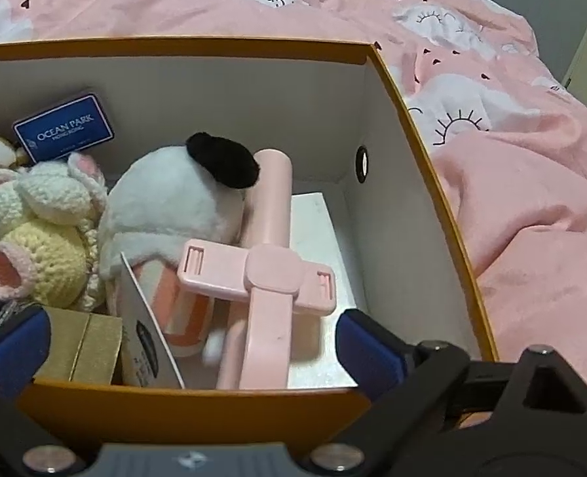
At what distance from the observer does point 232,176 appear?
246 millimetres

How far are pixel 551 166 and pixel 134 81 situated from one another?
1.103ft

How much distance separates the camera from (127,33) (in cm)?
43.0

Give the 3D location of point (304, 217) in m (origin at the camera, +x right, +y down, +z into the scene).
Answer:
(0.007, -0.013, 0.303)

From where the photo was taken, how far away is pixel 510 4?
211.7 centimetres

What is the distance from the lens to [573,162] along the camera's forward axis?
1.346 feet

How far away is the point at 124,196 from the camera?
24.1 cm

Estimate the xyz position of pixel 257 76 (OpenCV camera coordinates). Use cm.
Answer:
(-2.0, -10.0, 29.2)

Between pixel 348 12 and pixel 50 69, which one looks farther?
pixel 348 12

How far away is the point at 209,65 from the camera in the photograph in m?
0.283

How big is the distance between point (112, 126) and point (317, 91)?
138mm

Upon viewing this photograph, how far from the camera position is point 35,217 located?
0.235 meters

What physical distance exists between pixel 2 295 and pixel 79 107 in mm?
141

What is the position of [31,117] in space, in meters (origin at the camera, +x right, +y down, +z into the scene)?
(-0.167, -0.077, 0.278)

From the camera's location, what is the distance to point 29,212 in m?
0.233

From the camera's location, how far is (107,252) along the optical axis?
23.8 centimetres

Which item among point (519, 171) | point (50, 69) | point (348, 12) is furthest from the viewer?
point (348, 12)

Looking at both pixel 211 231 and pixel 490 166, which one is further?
pixel 490 166

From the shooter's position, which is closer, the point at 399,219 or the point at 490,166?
the point at 399,219

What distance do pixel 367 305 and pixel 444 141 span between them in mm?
255

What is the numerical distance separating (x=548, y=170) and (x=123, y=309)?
341 mm

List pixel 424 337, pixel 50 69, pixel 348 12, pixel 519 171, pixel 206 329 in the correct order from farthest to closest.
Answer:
pixel 348 12 → pixel 519 171 → pixel 50 69 → pixel 206 329 → pixel 424 337

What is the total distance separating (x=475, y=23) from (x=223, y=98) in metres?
1.093
